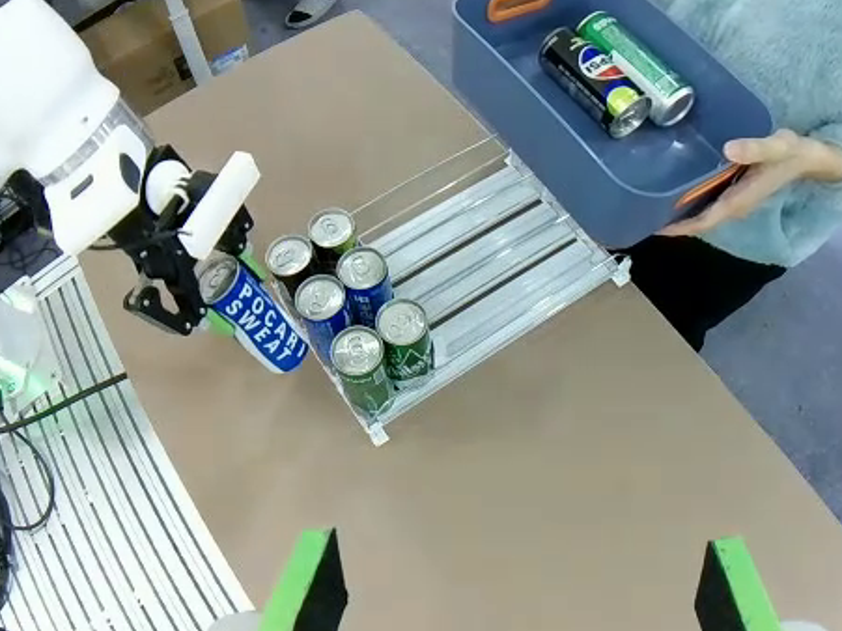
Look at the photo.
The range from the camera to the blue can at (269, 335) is 58.6 cm.
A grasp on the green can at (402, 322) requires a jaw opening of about 4.6 cm.
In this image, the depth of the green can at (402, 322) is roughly 65.0 cm.
